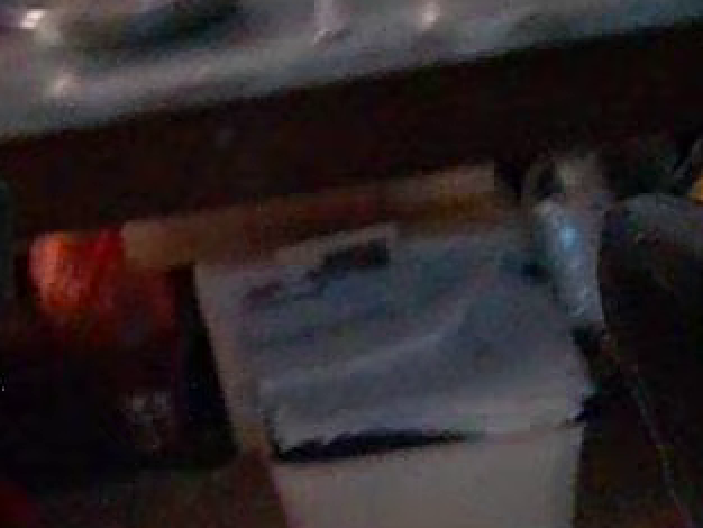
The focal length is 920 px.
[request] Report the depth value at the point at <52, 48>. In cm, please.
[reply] 46.8cm
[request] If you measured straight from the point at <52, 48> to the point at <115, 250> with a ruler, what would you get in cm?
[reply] 58.5cm
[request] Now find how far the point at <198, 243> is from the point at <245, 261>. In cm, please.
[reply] 5.8cm
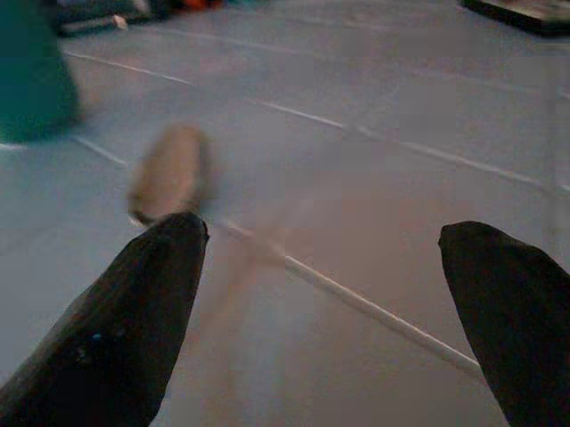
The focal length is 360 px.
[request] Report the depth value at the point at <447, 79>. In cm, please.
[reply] 26.9cm
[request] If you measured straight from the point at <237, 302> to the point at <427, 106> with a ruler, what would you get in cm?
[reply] 18.7cm
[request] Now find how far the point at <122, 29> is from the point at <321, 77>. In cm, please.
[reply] 33.4cm
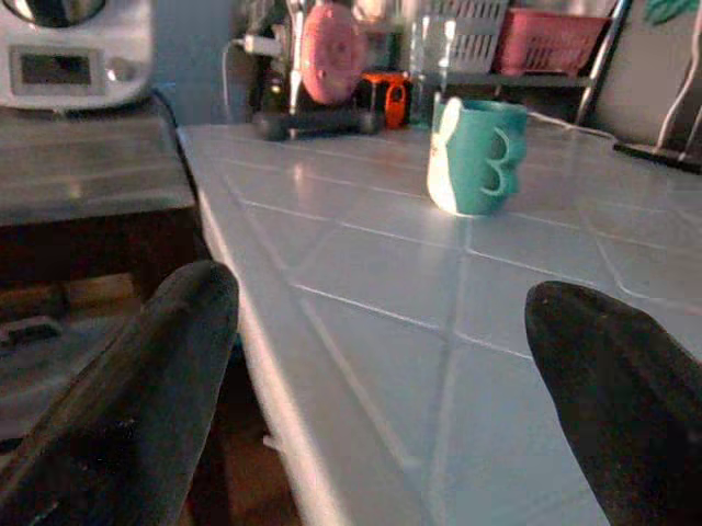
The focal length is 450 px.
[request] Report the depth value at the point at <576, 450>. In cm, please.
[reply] 8.1cm
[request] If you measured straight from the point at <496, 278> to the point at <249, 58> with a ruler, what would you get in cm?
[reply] 75.7cm
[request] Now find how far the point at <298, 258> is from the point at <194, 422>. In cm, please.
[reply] 23.5cm
